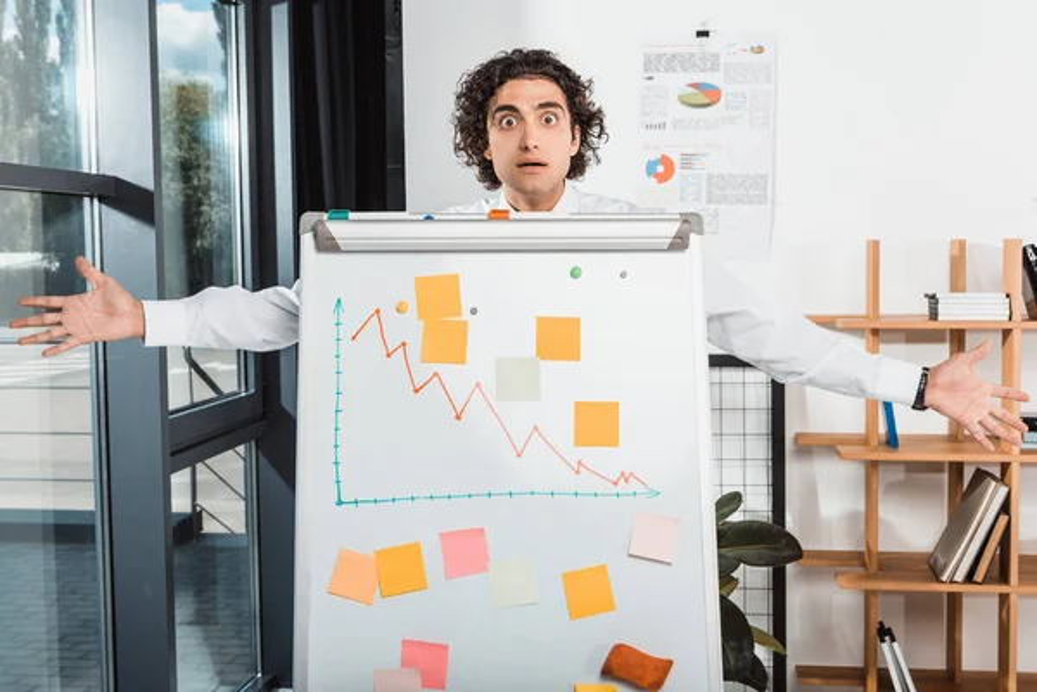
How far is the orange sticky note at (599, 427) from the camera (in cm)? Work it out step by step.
Edges: (596, 401), (596, 447)
Actual size ≈ 7.1 cm
Size in the image = 447 − 401 = 46 px
Focal length ≈ 1120 px
Distance = focal length × actual size / size in the image = 1120 × 7.1 / 46 = 172.9 cm
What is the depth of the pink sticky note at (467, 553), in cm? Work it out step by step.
Edges: (462, 529), (469, 575)
Actual size ≈ 7.2 cm
Size in the image = √((469 − 462)² + (575 − 529)²) = 47 px
Distance = focal length × actual size / size in the image = 1120 × 7.2 / 47 = 171.6 cm
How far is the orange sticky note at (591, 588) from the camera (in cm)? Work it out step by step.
Edges: (583, 567), (594, 616)
Actual size ≈ 7.6 cm
Size in the image = √((594 − 583)² + (616 − 567)²) = 50 px
Distance = focal length × actual size / size in the image = 1120 × 7.6 / 50 = 170.2 cm
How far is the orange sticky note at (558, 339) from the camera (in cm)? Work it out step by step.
Edges: (535, 339), (580, 339)
Actual size ≈ 7.1 cm
Size in the image = 580 − 535 = 45 px
Distance = focal length × actual size / size in the image = 1120 × 7.1 / 45 = 176.7 cm
